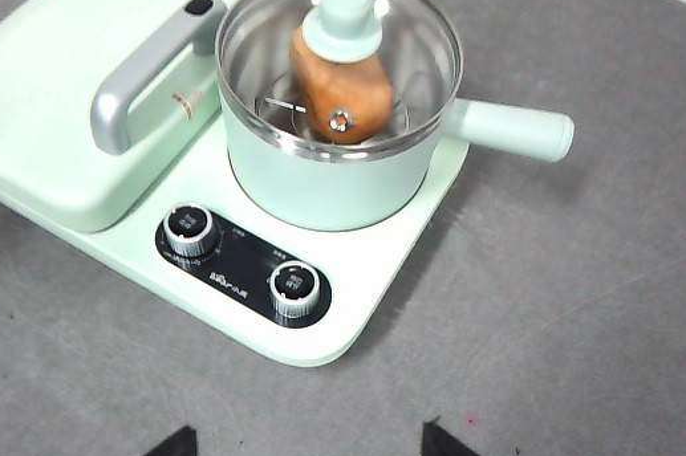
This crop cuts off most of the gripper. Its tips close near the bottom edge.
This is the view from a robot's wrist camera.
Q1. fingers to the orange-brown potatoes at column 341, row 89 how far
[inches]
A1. 12.1 in.

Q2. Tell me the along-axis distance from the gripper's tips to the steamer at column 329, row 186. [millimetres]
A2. 275 mm.

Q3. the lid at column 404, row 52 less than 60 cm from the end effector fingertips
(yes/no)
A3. Yes.

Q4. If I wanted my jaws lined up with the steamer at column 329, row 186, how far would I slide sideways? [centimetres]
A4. Right: 1.4 cm.

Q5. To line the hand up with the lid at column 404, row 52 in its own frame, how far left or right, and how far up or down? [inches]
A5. Right: 2.6 in, then up: 3.3 in.

